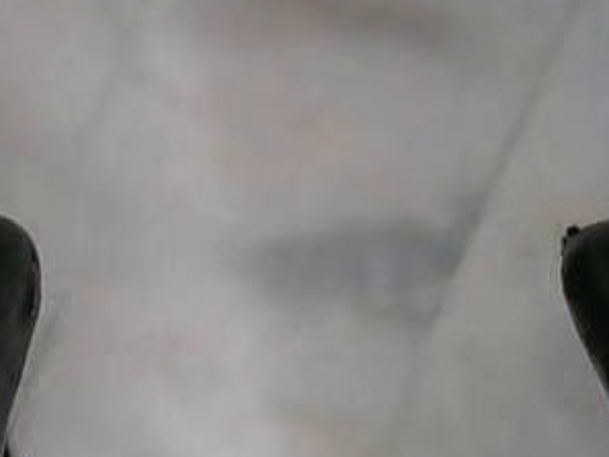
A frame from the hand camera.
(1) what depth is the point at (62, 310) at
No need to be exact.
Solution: approx. 641 millimetres
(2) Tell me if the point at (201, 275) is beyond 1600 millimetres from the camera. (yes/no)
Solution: no
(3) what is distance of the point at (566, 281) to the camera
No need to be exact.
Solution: approx. 105 millimetres
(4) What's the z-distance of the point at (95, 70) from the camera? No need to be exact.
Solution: approx. 653 millimetres
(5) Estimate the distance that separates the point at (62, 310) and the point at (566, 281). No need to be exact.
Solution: approx. 584 millimetres
